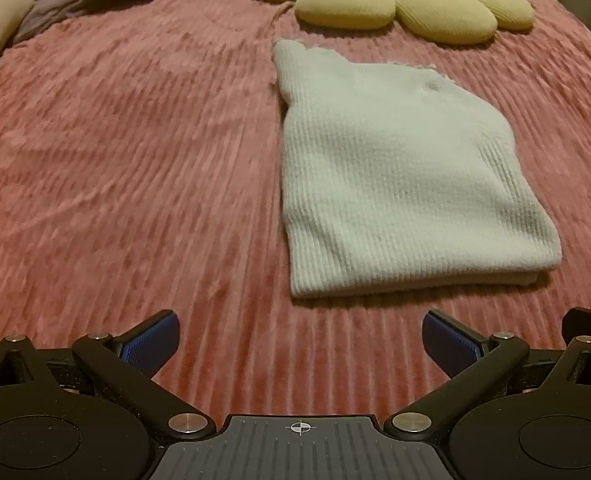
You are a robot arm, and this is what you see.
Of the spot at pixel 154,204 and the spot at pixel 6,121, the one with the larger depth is the spot at pixel 6,121.
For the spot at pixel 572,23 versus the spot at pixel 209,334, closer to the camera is the spot at pixel 209,334.
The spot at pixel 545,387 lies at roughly 0.064 m from the camera.
